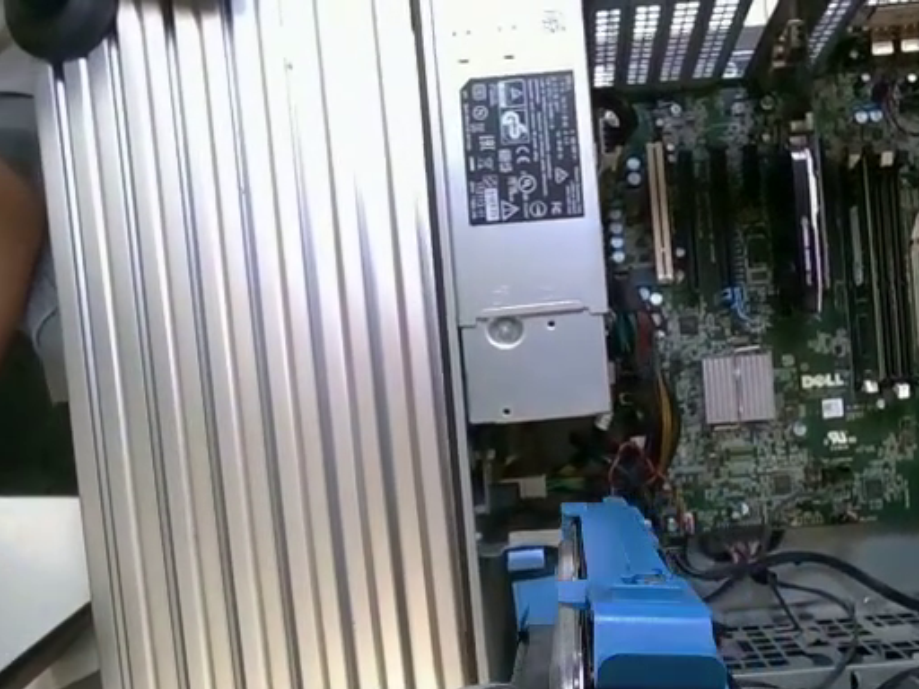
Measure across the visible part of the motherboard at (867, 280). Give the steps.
Physical size: about 29.3 cm
Opposite edges: (847, 63), (889, 518)
Apparent size = sqrt((889 - 847)^2 + (518 - 63)^2) = 457 px
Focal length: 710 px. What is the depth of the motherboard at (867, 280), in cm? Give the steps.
Distance from the camera = focal length * physical size / apparent size = 710 * 29.3 / 457 = 45.5 cm
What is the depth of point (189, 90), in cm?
48.9
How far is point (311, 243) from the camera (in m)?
0.488
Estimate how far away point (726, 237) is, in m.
0.455
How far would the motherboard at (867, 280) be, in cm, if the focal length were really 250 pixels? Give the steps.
Distance from the camera = focal length * physical size / apparent size = 250 * 29.3 / 457 = 16.0 cm
